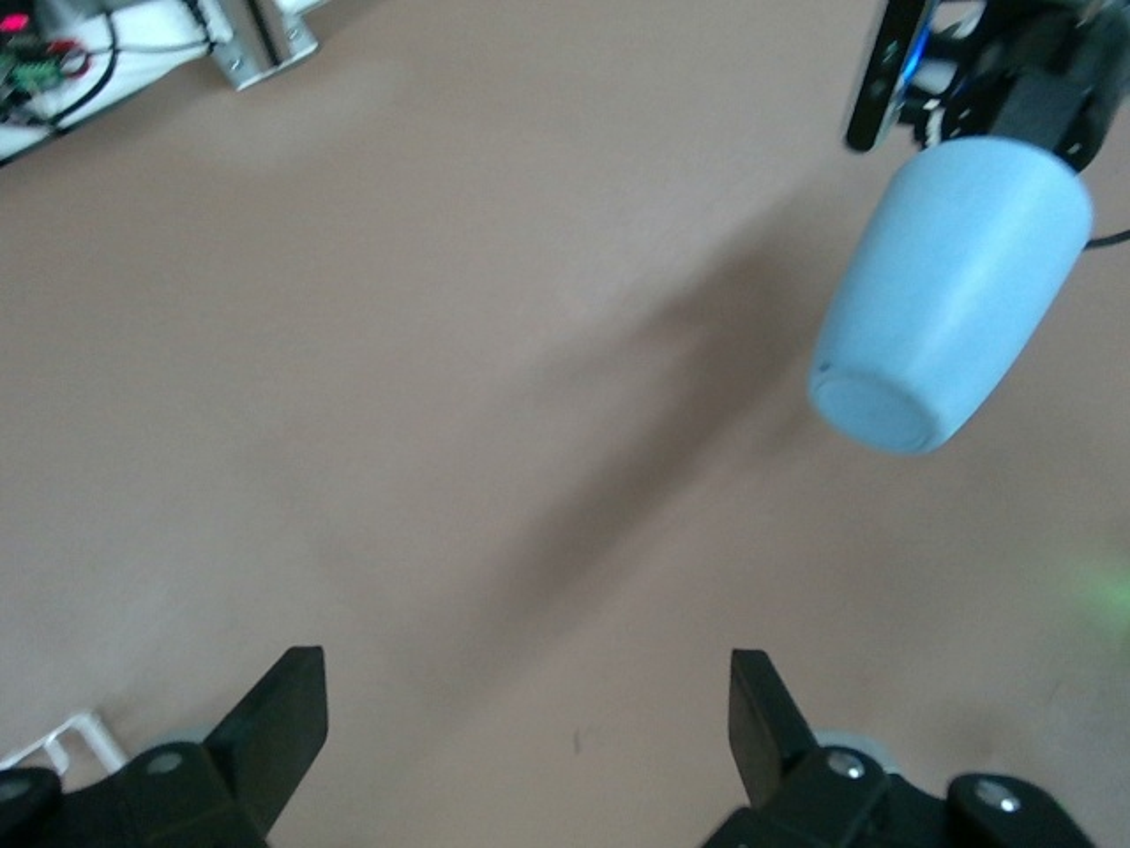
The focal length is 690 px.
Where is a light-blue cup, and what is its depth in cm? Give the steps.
Position in the image: (975, 239)
Edges: (854, 437), (1030, 144)
Span in the image = sqrt((1030 - 854)^2 + (437 - 144)^2) = 342 px
True span: about 10.6 cm
Distance from the camera = focal length * true span / span in the image = 690 * 10.6 / 342 = 21.4 cm
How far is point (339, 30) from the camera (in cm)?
62.3
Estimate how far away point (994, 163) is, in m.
0.215
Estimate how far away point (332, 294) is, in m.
0.603
